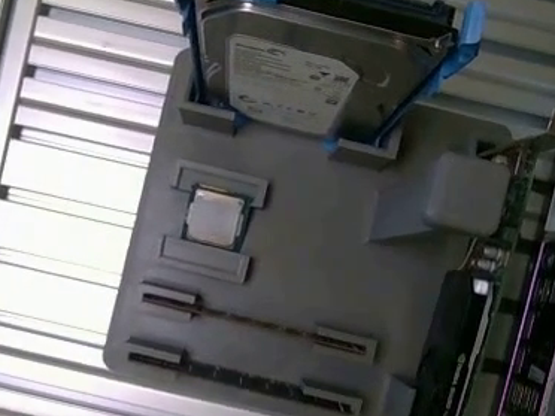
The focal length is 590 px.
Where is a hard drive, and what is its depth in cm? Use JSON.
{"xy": [317, 54], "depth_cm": 24.5}
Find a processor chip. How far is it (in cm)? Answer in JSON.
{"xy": [217, 213], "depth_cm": 35.7}
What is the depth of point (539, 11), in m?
0.369
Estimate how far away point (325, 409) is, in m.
0.349
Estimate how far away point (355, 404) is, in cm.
34.4
